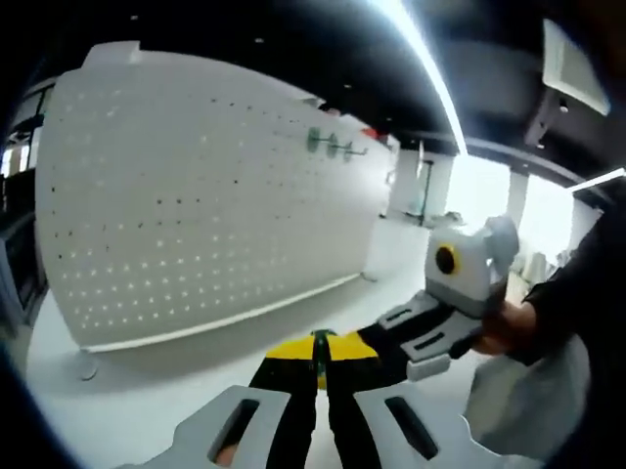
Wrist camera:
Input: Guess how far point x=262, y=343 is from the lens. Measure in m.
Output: 0.285 meters.
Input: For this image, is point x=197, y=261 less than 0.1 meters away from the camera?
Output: No.
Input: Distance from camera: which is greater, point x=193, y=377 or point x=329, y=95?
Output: Point x=329, y=95.
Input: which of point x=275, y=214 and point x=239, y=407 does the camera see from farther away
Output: Point x=275, y=214.
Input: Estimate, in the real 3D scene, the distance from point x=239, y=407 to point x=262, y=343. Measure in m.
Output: 0.271 meters.
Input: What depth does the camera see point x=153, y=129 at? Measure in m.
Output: 0.152 meters.
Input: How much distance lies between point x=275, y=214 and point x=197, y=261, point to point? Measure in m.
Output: 0.139 meters.
